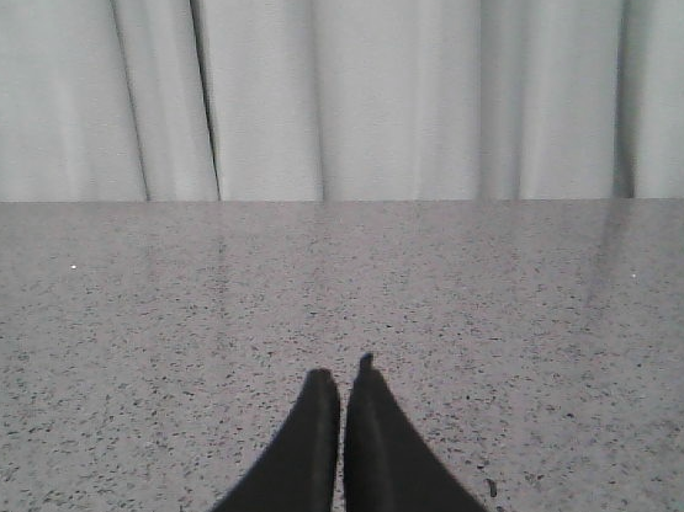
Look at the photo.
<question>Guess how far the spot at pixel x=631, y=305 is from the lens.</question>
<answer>Around 38.4 cm.</answer>
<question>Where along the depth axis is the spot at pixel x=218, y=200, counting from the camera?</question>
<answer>62.3 cm.</answer>
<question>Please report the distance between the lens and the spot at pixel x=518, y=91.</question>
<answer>It's about 59.0 cm away.</answer>
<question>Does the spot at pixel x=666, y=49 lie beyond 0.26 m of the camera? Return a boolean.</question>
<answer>true</answer>
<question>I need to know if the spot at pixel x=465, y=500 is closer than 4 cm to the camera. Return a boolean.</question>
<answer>false</answer>
